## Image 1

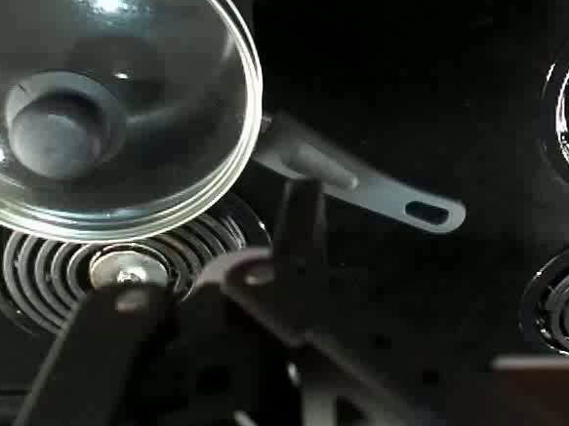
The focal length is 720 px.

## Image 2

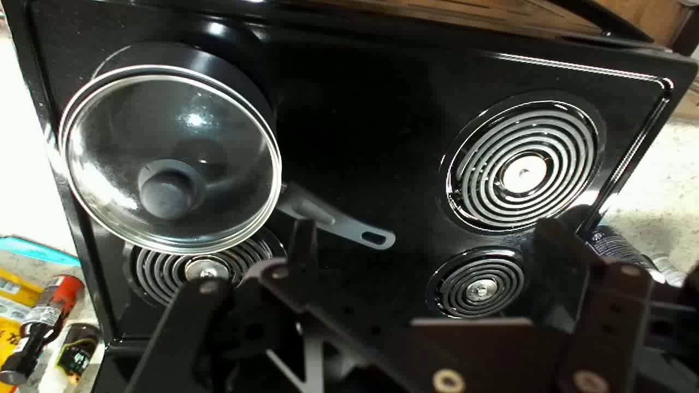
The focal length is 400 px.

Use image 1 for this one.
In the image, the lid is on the left.
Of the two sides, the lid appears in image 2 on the left.
